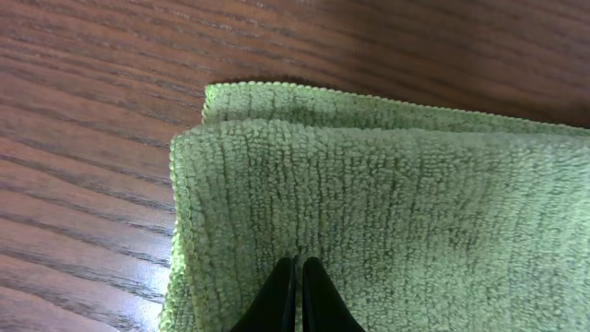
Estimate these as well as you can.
Tell me how far it is between the point at (399, 223) and the point at (63, 222). Report lengths in centimetres. Answer in a sentence. From the point at (399, 223) to the point at (63, 222) it is 12.0 centimeters.
Say how far the point at (373, 41) is from the point at (448, 266). Report lengths in centimetres. Answer in a sentence. Taking depth into account, the point at (373, 41) and the point at (448, 266) are 8.5 centimeters apart.
Report the depth value at the point at (63, 222). Report lengths in centimetres. Answer in a sentence. Measured from the camera, the point at (63, 222) is 10.8 centimeters away.
So how far away from us is the point at (513, 125) in this picture? Report lengths in centimetres. Answer in a sentence. The point at (513, 125) sits 11.1 centimeters from the camera.
Estimate how far from the lens the point at (448, 266) is. Report lengths in centimetres. Answer in a sentence. By my estimate, the point at (448, 266) is 10.3 centimeters from the camera.
Judge whether the point at (399, 223) lies more than 5 centimeters away from the camera. Yes
what is distance between the point at (39, 271) and the point at (513, 125)
Report lengths in centimetres. Answer in a sentence. The distance from the point at (39, 271) to the point at (513, 125) is 18.3 centimeters.
In this picture, how far from the camera is the point at (373, 41)? Report lengths in centimetres. Answer in a sentence. The point at (373, 41) appears at a camera distance of 11.1 centimeters.
